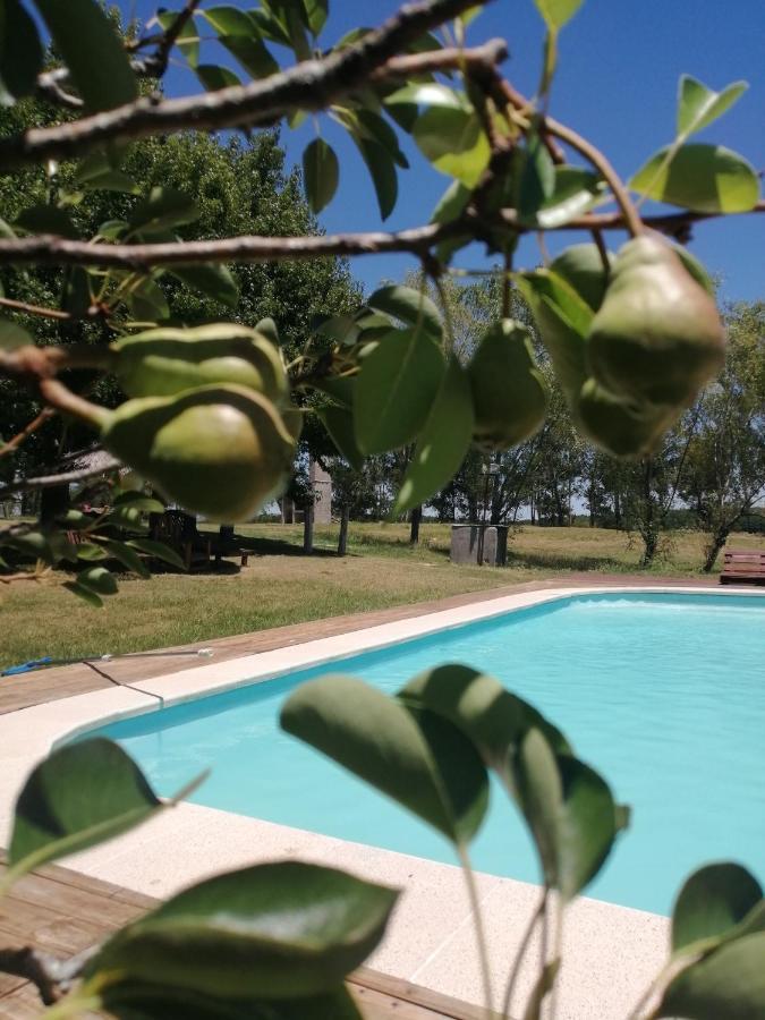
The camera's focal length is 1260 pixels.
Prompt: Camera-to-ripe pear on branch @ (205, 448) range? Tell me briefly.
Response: 412 millimetres, roughly.

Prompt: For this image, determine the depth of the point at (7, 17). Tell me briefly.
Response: It's about 535 millimetres away.

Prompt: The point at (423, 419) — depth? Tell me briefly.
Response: About 489 millimetres from the camera.

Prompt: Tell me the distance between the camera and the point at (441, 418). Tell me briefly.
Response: Close to 478 millimetres.

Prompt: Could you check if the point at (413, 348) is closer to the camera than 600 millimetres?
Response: Yes

